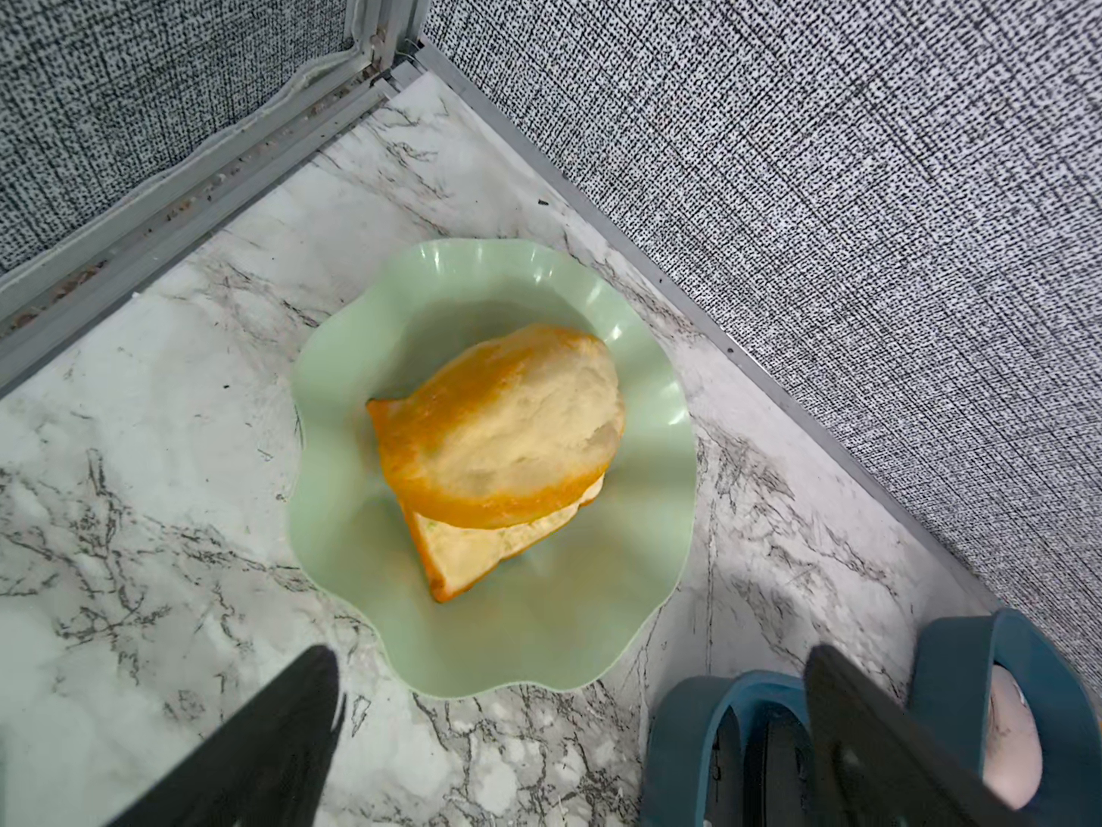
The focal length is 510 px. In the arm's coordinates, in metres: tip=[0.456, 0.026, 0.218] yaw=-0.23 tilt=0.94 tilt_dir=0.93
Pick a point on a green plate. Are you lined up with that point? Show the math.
Green plate: pixel (553, 613)
Where the gripper would land if lowered vertically: (393, 623)
Gap right in the image ≈ 0.090 m
Gap up in the image ≈ 0.001 m
Image right, in the arm's axes = (cos(yaw), sin(yaw)) = (cos(-0.23), sin(-0.23)) = (0.974, -0.228)
Image up, in the arm's axes = (-sin(yaw), cos(yaw)) = (0.228, 0.974)
Move = gap right × image right + gap up × image up = 0.090 × (0.974, -0.228) + 0.001 × (0.228, 0.974) = (0.088, -0.020) m
Goal = tip + move = (0.456, 0.026) + (0.088, -0.020) = (0.544, 0.006) m
Distance to move = √(0.088² + (-0.020)²) = 0.090 m
Lined up (within 0.02 m)? 0.090 ≥ 0.02, so no
